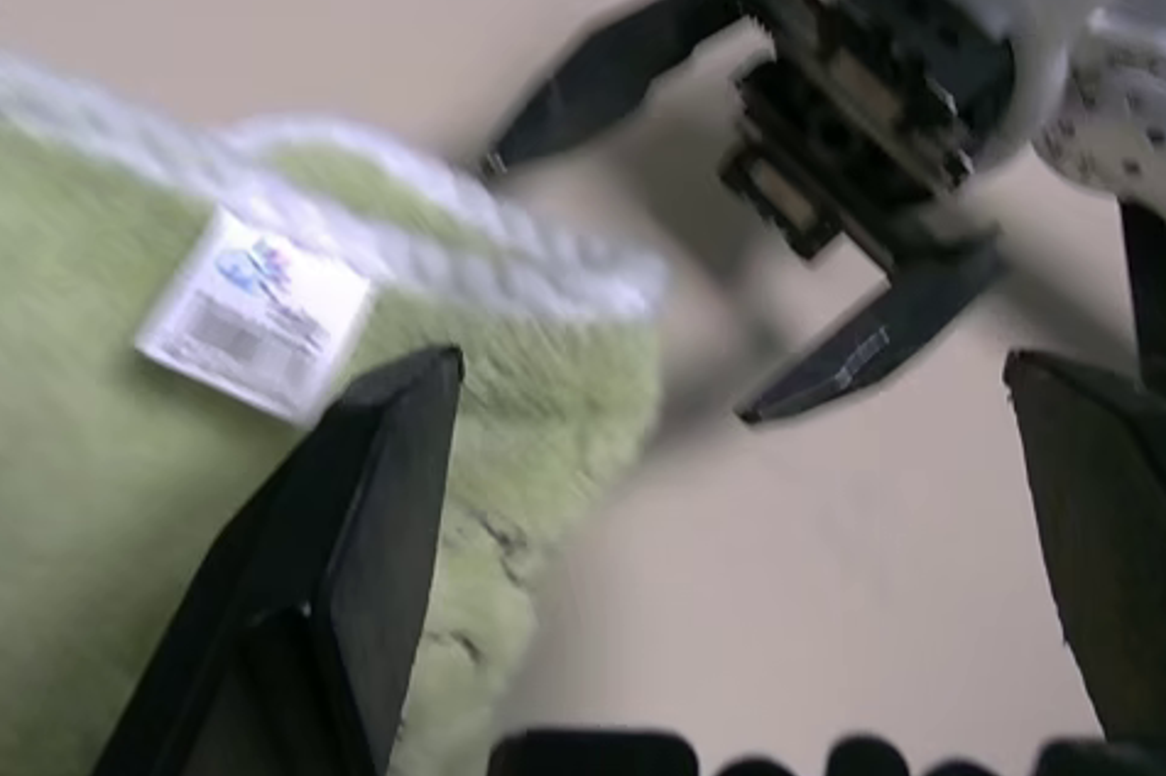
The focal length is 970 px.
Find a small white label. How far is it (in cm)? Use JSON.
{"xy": [260, 317], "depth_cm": 14.6}
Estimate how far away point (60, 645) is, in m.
0.129
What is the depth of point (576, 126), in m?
0.201
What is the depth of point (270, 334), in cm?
14.6
